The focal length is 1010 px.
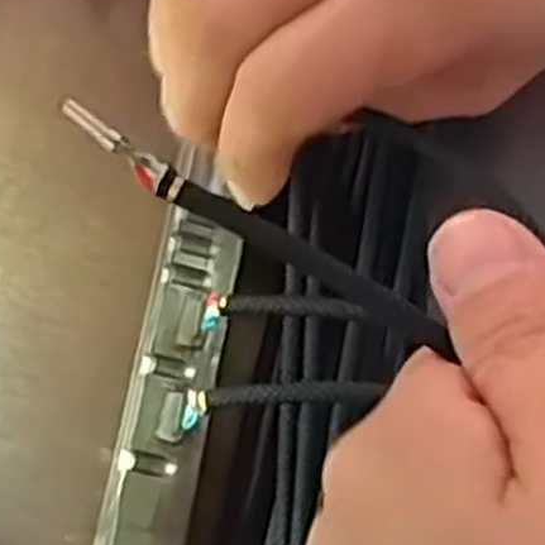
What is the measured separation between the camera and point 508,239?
0.159 m

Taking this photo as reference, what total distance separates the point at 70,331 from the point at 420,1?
11.8 cm

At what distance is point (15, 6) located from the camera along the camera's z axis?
276mm

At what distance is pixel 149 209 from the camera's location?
0.258 meters

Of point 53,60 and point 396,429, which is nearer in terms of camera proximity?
point 396,429

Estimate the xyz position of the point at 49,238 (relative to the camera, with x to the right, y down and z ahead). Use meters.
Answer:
(-0.056, -0.009, 0.255)

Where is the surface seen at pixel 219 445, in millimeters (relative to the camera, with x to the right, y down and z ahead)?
(-12, 39, 229)

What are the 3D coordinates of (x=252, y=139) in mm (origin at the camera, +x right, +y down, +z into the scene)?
(-4, -27, 202)

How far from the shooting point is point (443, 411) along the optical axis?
0.477ft

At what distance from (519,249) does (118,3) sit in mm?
162

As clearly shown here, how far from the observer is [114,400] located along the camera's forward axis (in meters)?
0.244

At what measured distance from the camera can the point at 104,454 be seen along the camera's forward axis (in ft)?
0.786

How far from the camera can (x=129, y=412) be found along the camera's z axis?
228 millimetres

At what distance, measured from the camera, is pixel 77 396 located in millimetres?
244

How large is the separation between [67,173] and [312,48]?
0.092m

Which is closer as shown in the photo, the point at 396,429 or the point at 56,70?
the point at 396,429

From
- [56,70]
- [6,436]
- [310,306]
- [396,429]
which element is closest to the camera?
[396,429]

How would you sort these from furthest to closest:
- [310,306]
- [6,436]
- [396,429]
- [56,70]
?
[56,70], [6,436], [310,306], [396,429]

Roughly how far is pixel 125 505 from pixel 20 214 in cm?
8.0

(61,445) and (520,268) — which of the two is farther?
(61,445)

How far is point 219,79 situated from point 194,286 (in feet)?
0.184

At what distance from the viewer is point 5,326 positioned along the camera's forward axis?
0.247m
